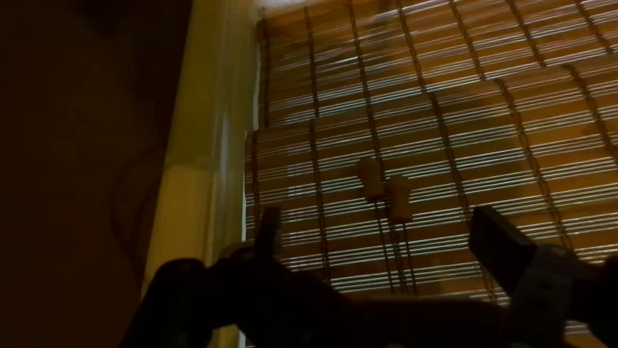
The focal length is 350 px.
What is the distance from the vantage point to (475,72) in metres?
0.346

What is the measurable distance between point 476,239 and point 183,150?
0.230 metres

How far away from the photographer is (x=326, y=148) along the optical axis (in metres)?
0.303

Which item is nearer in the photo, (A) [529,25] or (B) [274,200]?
(B) [274,200]

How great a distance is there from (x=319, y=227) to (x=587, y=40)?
308 millimetres

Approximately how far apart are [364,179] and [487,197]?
90mm

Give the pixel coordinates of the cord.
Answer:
(384, 247)

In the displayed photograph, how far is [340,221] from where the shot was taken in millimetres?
275

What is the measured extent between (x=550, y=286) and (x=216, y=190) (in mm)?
237

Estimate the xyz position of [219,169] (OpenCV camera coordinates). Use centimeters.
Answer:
(-7.6, -0.5, 29.3)

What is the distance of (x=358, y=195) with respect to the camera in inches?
11.02

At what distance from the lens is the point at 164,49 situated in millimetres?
443

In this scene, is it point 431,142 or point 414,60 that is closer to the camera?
point 431,142

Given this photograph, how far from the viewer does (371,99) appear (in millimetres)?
359

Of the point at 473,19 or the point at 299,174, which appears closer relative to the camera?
the point at 299,174

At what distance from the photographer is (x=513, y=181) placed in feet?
0.843

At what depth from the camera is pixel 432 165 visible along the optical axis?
0.906 ft

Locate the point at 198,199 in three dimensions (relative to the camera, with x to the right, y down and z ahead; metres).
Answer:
(-0.087, 0.019, 0.274)
